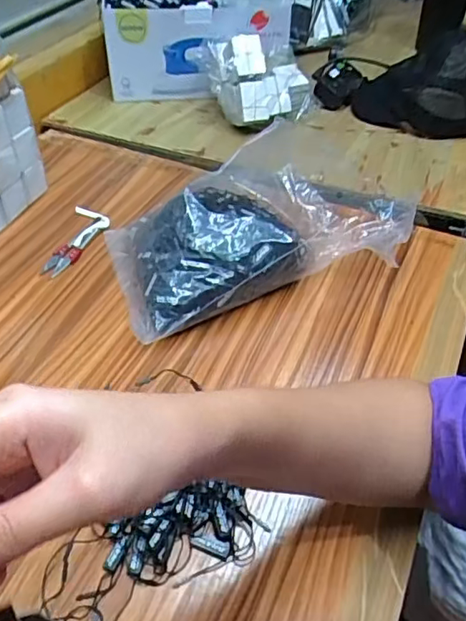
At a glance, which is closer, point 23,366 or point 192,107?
point 23,366

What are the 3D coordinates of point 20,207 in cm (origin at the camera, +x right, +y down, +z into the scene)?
(-25.2, -12.2, 66.3)

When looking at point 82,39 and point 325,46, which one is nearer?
point 82,39

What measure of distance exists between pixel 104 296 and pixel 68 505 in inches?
15.78

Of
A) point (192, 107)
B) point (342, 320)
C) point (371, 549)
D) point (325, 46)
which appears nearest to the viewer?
point (371, 549)

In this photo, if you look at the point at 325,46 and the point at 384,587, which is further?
the point at 325,46

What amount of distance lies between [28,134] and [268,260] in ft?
1.049

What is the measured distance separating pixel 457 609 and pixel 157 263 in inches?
33.81

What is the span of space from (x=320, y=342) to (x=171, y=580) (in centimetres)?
25.1

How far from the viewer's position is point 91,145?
0.790 m

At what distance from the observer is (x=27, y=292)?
0.577m

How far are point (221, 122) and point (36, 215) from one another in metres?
0.312

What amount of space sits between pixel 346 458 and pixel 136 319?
10.99 inches

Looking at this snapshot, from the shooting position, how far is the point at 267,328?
21.36 inches

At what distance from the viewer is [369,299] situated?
0.579 metres

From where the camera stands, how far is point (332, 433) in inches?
12.03

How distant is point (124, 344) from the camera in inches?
20.38

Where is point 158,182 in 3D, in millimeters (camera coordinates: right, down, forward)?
(-97, -167, 727)

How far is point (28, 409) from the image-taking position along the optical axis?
200 millimetres

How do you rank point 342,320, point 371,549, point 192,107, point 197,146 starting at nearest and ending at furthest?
point 371,549 < point 342,320 < point 197,146 < point 192,107

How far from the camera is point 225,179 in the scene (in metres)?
0.587

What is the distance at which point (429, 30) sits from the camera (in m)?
1.008

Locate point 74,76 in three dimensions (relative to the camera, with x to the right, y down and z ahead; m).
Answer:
(-0.247, -0.364, 0.867)
